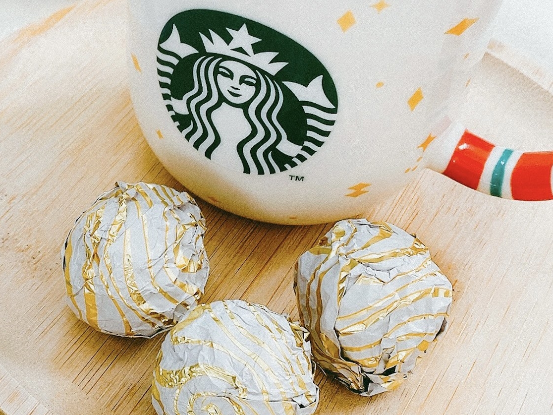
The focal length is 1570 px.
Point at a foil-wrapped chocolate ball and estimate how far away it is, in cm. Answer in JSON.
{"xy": [371, 304], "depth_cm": 32.1}
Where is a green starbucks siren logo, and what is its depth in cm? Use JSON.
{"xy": [243, 91], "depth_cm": 33.1}
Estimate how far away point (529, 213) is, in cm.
37.3
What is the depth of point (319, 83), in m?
0.323
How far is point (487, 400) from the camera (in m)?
0.333
